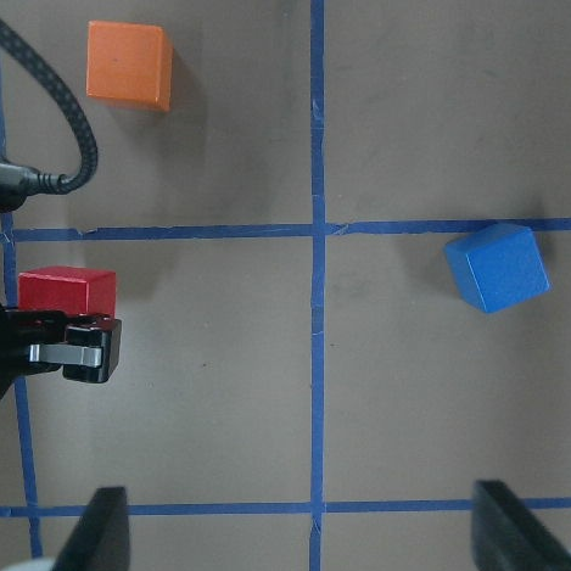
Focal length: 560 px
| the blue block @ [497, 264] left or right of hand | right |
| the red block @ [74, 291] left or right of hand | left |
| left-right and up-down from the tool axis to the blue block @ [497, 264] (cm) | right: 15.8; up: 5.5 |
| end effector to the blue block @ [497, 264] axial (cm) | 24.3 |
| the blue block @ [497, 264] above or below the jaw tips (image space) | above |
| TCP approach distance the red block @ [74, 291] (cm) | 19.0 |
